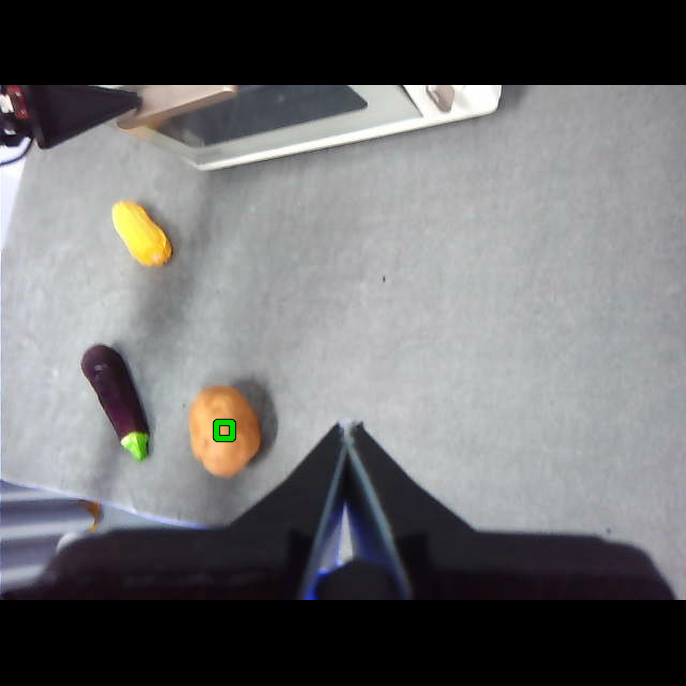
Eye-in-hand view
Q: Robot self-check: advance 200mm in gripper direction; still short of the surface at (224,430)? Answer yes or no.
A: yes
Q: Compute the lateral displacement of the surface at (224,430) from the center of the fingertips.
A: left by 117mm
